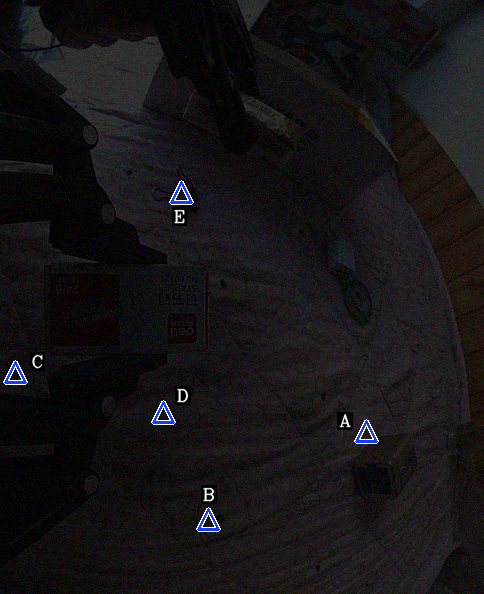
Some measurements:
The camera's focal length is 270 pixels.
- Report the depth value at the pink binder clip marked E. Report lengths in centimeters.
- 21.5 cm.
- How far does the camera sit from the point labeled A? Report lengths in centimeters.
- 22.9 cm.
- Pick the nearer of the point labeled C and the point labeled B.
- The point labeled C.
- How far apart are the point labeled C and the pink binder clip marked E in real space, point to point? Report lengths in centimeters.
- 18.7 cm.
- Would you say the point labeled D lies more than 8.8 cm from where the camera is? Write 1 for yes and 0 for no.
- 1
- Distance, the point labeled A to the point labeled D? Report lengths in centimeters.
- 20.4 cm.
